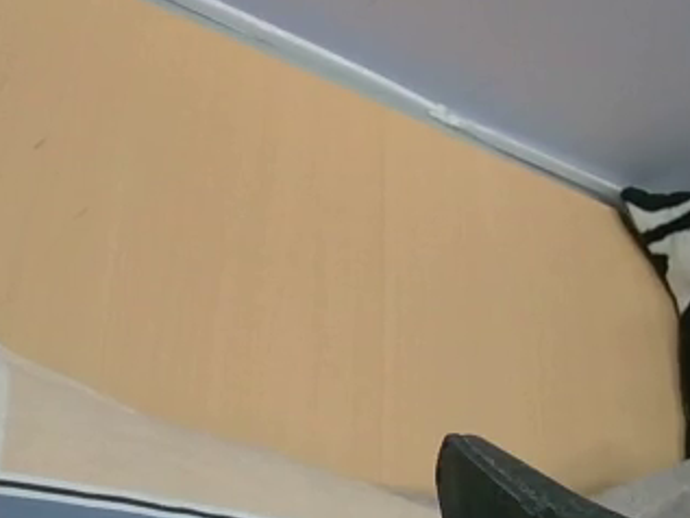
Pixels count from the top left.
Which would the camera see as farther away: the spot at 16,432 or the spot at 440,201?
the spot at 440,201
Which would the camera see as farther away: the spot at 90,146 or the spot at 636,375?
the spot at 636,375
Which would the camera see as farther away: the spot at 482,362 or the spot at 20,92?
the spot at 482,362
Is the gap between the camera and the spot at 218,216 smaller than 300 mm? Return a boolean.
false
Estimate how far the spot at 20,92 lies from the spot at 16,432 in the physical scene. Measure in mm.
about 327 mm
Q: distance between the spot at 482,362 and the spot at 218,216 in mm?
about 220 mm
